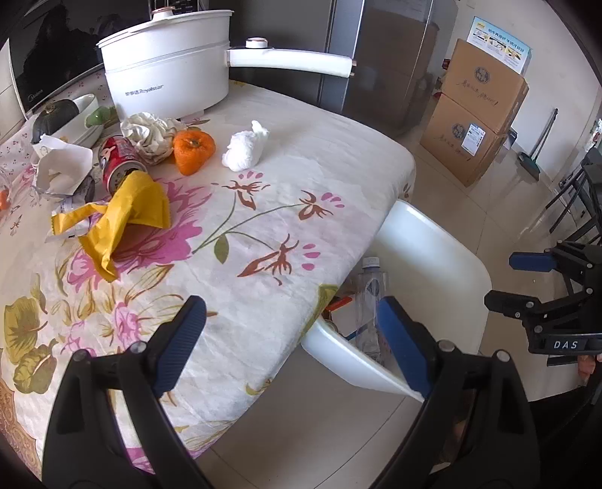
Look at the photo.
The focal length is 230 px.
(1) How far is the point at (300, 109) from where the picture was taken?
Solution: around 34.6 cm
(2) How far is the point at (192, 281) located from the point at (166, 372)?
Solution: around 10.6 cm
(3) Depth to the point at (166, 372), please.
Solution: around 6.4 cm
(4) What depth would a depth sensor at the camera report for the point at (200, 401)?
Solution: around 11.5 cm
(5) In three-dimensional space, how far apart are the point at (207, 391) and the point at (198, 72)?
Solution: around 37.1 cm
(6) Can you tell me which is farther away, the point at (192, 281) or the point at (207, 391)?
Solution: the point at (192, 281)
